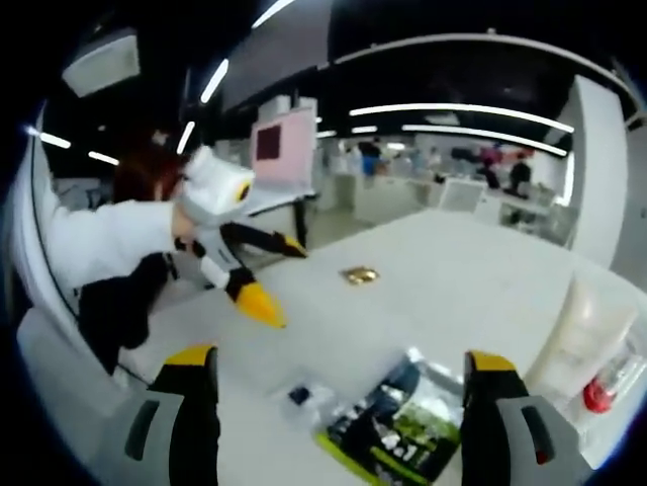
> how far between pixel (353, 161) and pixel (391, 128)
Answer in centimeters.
129.6 centimeters
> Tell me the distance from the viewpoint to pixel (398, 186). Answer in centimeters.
251.4 centimeters
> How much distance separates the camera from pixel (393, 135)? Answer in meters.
3.424 meters
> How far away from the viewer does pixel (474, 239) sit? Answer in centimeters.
61.2 centimeters
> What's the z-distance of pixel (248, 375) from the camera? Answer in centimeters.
20.9 centimeters
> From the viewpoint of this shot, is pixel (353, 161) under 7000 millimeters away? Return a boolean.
true
